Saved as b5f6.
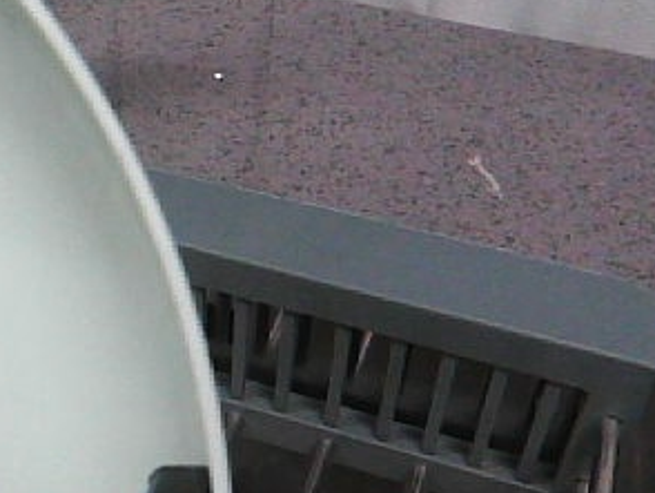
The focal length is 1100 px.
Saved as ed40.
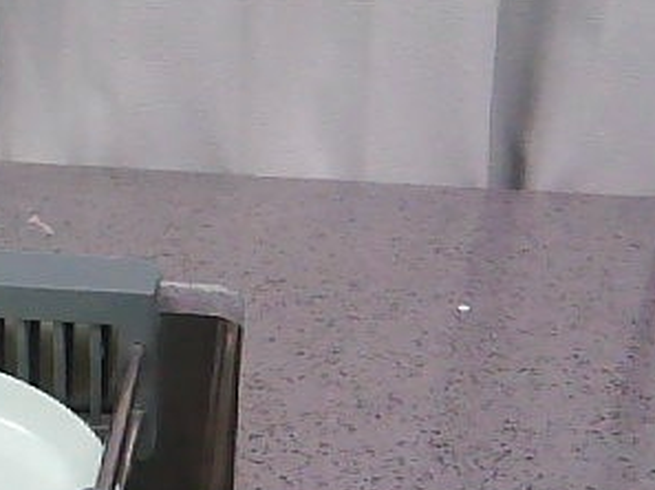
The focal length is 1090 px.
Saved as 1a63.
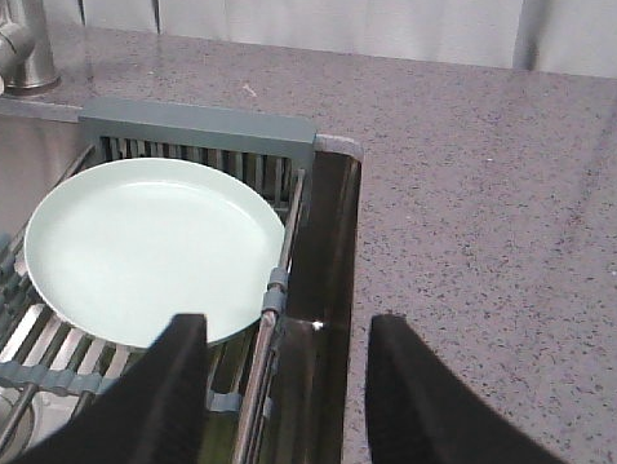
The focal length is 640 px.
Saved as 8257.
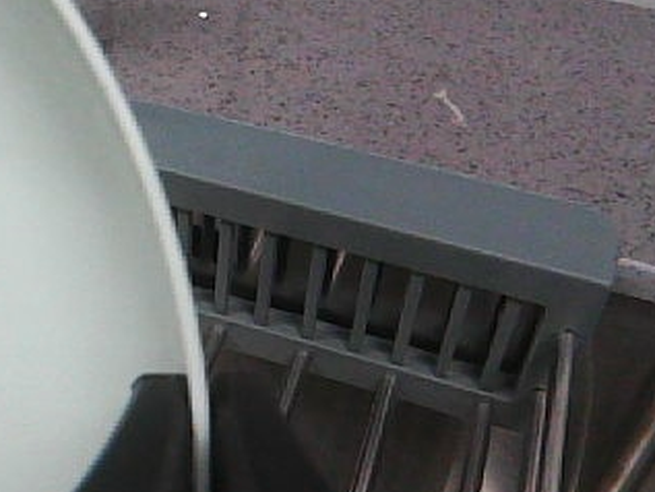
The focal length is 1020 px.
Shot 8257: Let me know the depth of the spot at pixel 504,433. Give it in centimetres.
38 centimeters.
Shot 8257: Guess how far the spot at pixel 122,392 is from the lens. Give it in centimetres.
14 centimeters.
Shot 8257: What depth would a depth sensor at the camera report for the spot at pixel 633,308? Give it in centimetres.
36 centimeters.
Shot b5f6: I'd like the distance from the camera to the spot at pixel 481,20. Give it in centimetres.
50 centimeters.
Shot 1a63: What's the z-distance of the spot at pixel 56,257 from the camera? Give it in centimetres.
43 centimeters.
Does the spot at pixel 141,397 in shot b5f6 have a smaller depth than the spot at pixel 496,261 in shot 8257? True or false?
True.
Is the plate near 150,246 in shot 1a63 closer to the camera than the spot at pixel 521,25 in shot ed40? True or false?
True.
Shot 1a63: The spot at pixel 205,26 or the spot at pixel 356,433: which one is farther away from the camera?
The spot at pixel 205,26.
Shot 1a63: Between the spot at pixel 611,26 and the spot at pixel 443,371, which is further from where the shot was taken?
The spot at pixel 611,26.
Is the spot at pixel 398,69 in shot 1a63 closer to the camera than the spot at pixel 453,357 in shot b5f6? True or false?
False.
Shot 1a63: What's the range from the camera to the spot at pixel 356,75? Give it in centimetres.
60 centimeters.
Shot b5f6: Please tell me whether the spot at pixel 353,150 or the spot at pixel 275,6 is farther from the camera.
The spot at pixel 275,6.
